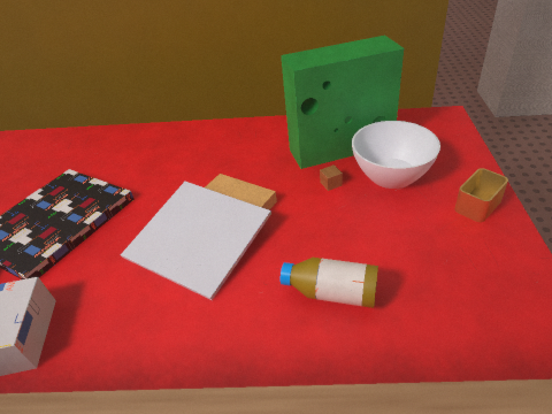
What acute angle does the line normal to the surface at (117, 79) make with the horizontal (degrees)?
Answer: 0
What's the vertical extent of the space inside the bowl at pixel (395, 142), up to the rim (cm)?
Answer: 6.1
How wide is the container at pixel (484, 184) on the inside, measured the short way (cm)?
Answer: 4.4
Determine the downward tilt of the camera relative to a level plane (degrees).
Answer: 41
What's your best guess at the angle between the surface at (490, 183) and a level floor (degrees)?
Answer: 90
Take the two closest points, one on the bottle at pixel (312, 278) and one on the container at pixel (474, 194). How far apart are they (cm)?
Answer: 19.9
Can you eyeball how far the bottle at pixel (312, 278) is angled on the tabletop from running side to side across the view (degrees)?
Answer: 16
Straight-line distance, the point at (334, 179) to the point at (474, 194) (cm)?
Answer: 23.4
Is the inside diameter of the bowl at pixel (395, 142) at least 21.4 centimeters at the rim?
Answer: No
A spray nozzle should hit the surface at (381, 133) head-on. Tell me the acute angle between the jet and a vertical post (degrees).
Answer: 70
